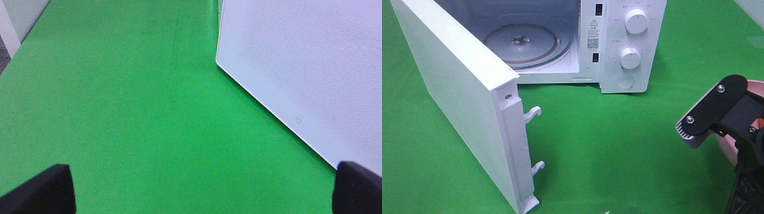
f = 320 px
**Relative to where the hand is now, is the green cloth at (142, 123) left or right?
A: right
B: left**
B

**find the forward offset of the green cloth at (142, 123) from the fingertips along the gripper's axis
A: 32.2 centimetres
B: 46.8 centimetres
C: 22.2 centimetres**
A

